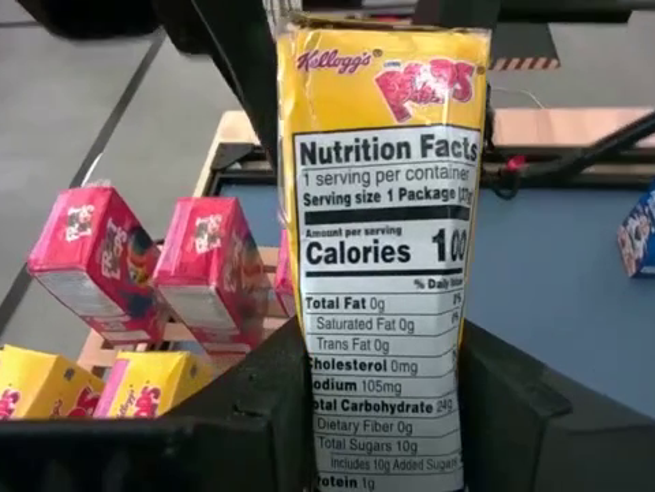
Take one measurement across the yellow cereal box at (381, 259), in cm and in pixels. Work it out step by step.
True size ≈ 3.2 cm
Edge pixels: (291, 258), (467, 260)
Size in pixels = √((467 - 291)² + (260 - 258)²) = 176 px
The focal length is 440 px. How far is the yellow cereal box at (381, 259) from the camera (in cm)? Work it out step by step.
Depth = focal length · true size / size in pixels = 440 · 3.2 / 176 = 8.0 cm
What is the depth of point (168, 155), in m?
2.020
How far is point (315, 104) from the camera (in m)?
0.077
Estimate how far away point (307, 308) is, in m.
0.082
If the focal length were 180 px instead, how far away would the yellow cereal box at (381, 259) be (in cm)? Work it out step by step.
Depth = focal length · true size / size in pixels = 180 · 3.2 / 176 = 3.3 cm
